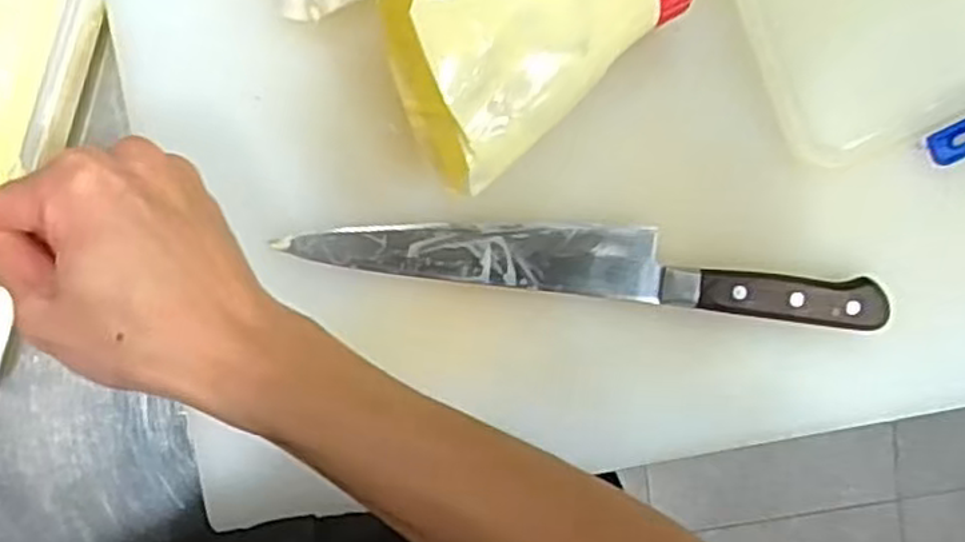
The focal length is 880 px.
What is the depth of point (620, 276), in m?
0.450
